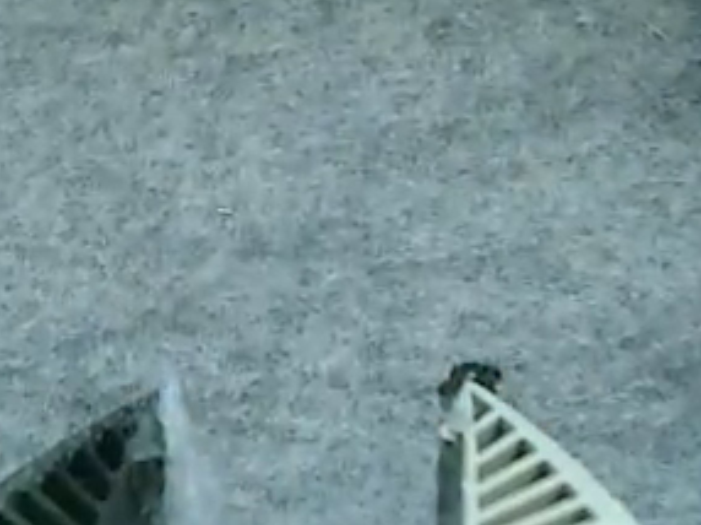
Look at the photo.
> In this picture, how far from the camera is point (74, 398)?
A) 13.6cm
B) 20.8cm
B)
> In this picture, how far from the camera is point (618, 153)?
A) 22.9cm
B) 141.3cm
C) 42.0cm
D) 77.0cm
A)
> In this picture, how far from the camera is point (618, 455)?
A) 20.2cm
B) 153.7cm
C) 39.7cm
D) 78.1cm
A)
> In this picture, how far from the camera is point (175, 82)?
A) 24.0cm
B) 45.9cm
A)
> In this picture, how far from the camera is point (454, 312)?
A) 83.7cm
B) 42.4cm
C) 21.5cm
C)
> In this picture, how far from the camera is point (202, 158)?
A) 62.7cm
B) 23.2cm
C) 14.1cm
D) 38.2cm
B)
